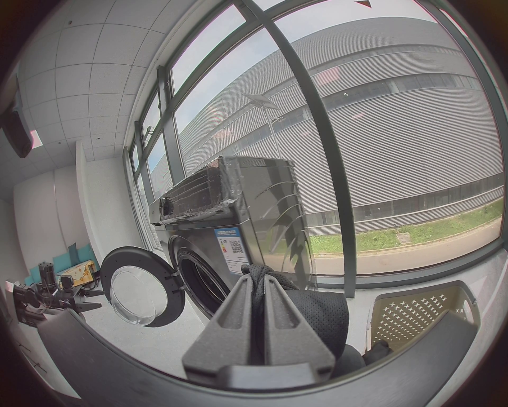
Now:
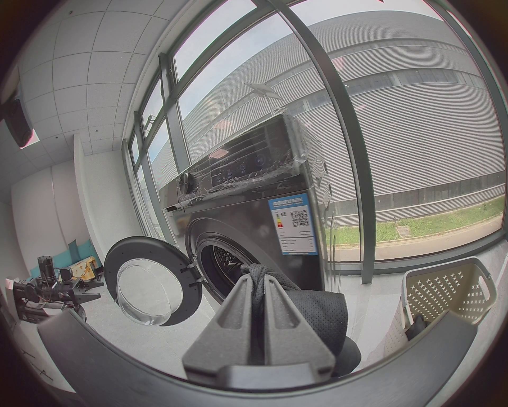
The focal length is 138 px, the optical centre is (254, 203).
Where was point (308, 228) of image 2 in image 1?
[243, 255]
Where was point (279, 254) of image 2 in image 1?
[228, 273]
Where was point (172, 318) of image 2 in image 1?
[157, 320]
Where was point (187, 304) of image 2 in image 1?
[171, 308]
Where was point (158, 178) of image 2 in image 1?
[156, 187]
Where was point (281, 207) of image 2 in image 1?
[222, 236]
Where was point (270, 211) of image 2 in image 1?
[217, 238]
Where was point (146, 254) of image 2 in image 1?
[136, 263]
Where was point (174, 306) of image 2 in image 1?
[159, 310]
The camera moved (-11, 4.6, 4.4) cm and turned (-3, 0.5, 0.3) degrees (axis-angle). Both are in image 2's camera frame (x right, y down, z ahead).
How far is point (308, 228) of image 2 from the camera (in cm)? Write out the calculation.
Match in image 1: (243, 255)
Lens distortion: small
Corrected for the turn = (243, 255) rotated by (3, -0.5, -0.3) degrees = (242, 247)
Disparity in x = 242 - 308 = -66 px
Pixels from centre = 242 - 254 = -12 px
Depth = (focal length × move right - pixels from centre × move ahead) / disparity = (138 × (-11) - (-12) × 4.4) / (-66) = (-1518 - (-52.8)) / (-66) = -1465.2 / (-66) = 22.2 cm
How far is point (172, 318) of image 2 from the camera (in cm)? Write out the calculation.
Match in image 1: (157, 320)
Lens distortion: too large to triangulate
Depth ≈ 45.7 cm
